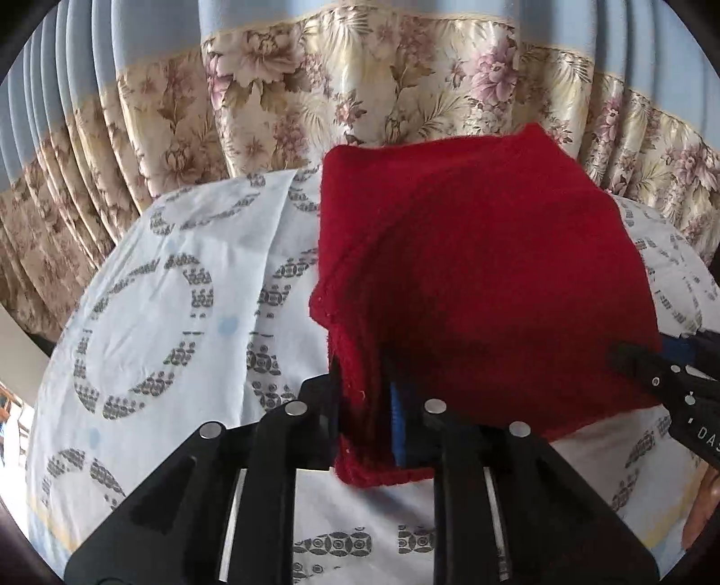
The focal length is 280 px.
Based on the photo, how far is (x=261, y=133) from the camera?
447 millimetres

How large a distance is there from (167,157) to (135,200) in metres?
0.16

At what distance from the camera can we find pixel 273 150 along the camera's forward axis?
48.8 centimetres

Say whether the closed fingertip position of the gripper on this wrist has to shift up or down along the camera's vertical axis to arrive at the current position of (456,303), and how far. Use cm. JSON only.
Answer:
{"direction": "up", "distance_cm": 2.8}

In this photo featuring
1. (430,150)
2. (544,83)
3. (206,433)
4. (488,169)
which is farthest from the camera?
(544,83)

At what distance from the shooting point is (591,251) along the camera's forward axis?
0.390 feet

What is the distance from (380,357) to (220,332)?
125mm

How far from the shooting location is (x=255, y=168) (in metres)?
0.48

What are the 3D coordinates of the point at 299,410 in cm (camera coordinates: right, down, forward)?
(-1.8, 3.6, 7.4)

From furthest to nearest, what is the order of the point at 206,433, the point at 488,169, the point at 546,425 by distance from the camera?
the point at 488,169 → the point at 546,425 → the point at 206,433

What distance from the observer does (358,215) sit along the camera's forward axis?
13.5 cm

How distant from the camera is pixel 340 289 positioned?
0.11 meters

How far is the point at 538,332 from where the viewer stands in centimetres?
10.9

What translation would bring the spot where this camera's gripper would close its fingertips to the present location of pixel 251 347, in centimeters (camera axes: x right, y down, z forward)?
(-6.8, 0.2, 3.1)

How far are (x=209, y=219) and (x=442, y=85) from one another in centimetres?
44.1

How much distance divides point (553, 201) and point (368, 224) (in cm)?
12.0

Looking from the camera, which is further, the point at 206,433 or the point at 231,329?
the point at 231,329

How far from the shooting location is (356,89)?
1.105 ft

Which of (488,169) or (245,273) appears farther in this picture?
(245,273)

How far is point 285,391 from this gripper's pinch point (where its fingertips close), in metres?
0.05

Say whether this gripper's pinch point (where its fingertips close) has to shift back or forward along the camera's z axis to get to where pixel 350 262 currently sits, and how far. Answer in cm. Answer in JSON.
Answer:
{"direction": "back", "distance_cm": 1.9}

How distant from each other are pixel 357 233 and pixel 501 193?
92 millimetres

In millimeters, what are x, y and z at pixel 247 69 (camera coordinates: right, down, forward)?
(-198, -383, 343)

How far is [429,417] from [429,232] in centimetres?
8.7

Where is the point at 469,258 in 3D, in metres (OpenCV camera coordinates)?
(0.052, -0.015, 0.126)

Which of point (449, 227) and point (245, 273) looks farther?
point (245, 273)

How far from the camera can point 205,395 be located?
139 mm
